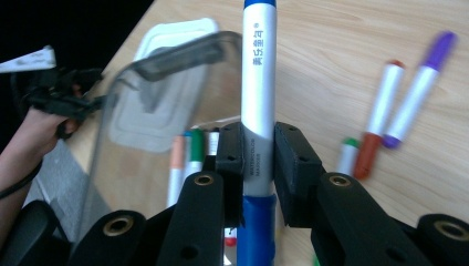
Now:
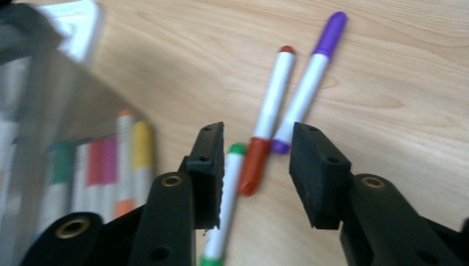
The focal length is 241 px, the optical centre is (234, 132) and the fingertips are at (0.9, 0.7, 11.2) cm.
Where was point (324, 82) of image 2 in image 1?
[431, 91]
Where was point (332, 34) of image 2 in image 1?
[440, 51]
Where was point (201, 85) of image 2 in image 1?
[311, 90]
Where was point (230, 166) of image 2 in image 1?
[347, 155]
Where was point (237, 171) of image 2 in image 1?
[352, 159]
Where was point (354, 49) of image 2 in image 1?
[461, 63]
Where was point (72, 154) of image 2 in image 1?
[204, 139]
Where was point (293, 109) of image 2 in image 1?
[403, 112]
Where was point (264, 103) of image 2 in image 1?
[375, 106]
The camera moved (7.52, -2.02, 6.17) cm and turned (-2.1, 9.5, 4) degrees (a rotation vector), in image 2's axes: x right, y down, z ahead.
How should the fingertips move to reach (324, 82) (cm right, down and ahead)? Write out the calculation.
Same point in image 1: (431, 91)
Lens distortion: small
With the camera's turn undone = (431, 91) rotated by (2.1, -9.5, -4) degrees = (370, 76)
Shift in x = 370 − 324 = 46 px
Pixels from centre = 370 − 234 = 136 px
Depth = (focal length × move right − pixels from centre × move ahead) / shift = (241 × 7.52 − 136 × 6.17) / 46 = (1812.32 − 839.12) / 46 = 973.2 / 46 = 21.2 cm
Right of the camera = (x − centre x) × depth / focal length = (324 − 234) × 21.2 / 241 = 7.9 cm
Down from the camera = (y − centre y) × depth / focal length = (82 − 132) × 21.2 / 241 = -4.4 cm
From the fingertips = (right, down, depth) − fingertips = (7.9, -4.4, 21.2) − (0.9, 0.7, 11.2) = (7.0, -5.1, 10.0) cm
Would closing now pinch that exact spot? no
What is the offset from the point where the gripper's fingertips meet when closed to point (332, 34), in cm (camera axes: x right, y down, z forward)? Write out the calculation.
Same point in image 1: (440, 51)
Lens distortion: small
With the camera's turn undone = (440, 51) rotated by (2.1, -9.5, -4) degrees = (376, 39)
Shift in x = 376 − 332 = 44 px
Pixels from centre = 376 − 234 = 142 px
Depth = (focal length × move right − pixels from centre × move ahead) / shift = (241 × 7.52 − 142 × 6.17) / 44 = (1812.32 − 876.14) / 44 = 936.18 / 44 = 21.3 cm
Right of the camera = (x − centre x) × depth / focal length = (332 − 234) × 21.3 / 241 = 8.7 cm
Down from the camera = (y − centre y) × depth / focal length = (34 − 132) × 21.3 / 241 = -8.7 cm
From the fingertips = (right, down, depth) − fingertips = (8.7, -8.7, 21.3) − (0.9, 0.7, 11.2) = (7.8, -9.4, 10.1) cm
Would closing now pinch that exact spot? no
